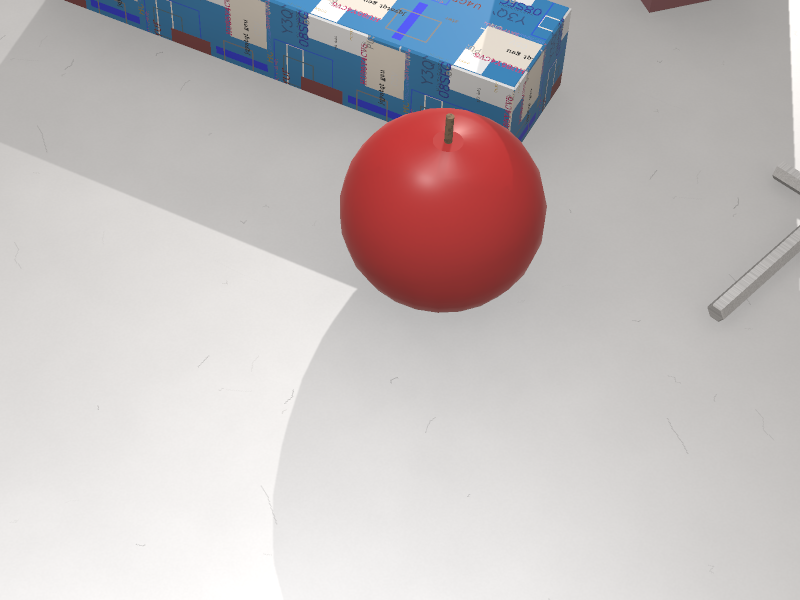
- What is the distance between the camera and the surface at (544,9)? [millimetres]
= 557
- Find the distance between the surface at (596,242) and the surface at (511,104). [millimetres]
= 55
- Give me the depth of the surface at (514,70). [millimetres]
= 536
